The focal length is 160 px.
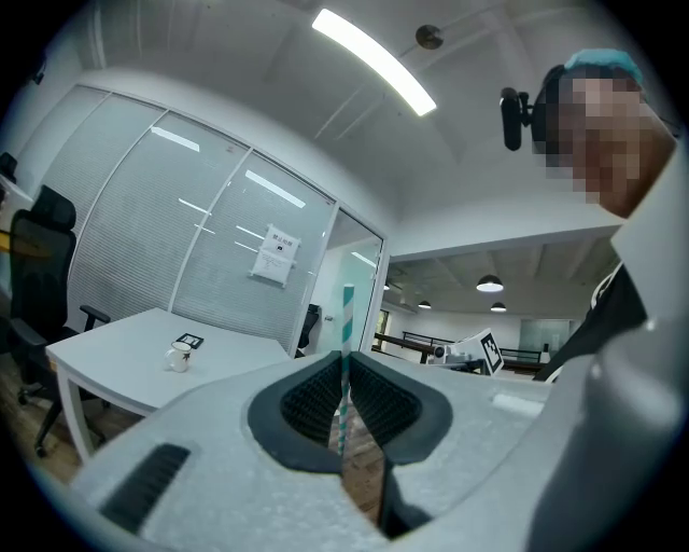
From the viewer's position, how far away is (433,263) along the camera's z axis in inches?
162.16

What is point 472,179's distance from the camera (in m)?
1.744

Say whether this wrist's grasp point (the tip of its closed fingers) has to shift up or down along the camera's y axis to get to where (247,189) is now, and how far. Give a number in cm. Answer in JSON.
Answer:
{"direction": "up", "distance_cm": 84.7}

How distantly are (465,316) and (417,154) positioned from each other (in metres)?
5.738

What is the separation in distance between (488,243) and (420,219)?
3.508 feet

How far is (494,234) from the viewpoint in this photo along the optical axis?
4.498ft

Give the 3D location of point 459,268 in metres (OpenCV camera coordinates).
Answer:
(3.179, -0.142, 3.980)

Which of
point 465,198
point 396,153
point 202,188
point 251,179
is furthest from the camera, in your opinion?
point 396,153

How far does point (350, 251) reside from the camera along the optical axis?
85.84 inches

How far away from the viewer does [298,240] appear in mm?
1585

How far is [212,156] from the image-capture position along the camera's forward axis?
1063 millimetres

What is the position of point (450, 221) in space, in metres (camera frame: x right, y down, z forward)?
(1.388, -0.691, 1.863)

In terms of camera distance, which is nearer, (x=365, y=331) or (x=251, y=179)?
(x=251, y=179)

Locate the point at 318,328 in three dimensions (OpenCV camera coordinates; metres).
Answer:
(-0.323, 0.658, 1.901)

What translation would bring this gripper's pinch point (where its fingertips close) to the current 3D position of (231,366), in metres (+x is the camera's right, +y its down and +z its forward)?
(-0.537, 0.378, 0.504)

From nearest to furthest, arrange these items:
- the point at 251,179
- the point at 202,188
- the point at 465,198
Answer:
the point at 202,188 → the point at 251,179 → the point at 465,198

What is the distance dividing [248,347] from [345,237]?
5.468ft

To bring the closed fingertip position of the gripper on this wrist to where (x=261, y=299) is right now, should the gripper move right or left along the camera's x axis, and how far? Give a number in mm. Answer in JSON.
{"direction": "left", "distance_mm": 756}

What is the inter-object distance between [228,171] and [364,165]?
6.197 feet

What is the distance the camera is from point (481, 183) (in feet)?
5.298

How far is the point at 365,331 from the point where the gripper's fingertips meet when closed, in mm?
2122

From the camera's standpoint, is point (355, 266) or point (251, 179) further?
point (355, 266)

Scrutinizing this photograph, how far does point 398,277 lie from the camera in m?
5.381

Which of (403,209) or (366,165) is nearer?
(366,165)

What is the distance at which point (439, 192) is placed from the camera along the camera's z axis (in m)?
2.120

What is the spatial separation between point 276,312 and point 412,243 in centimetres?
199.4

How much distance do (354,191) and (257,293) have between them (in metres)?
1.766
